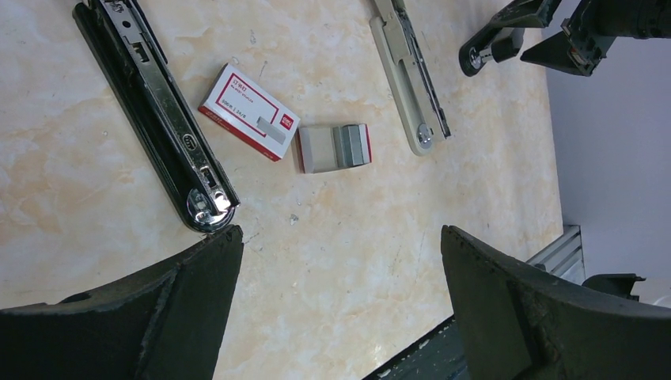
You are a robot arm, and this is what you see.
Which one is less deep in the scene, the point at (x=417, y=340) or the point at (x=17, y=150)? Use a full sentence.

Of the point at (x=417, y=340) and the point at (x=17, y=150), the camera is closer to the point at (x=17, y=150).

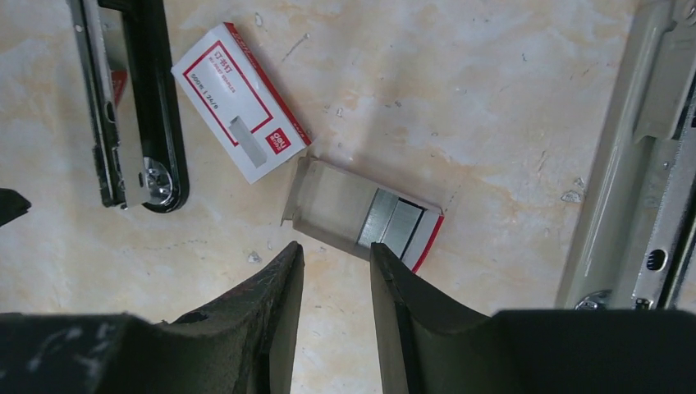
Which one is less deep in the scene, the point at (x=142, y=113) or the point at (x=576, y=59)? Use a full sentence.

Of the point at (x=142, y=113) and the point at (x=576, y=59), the camera is closer to the point at (x=576, y=59).

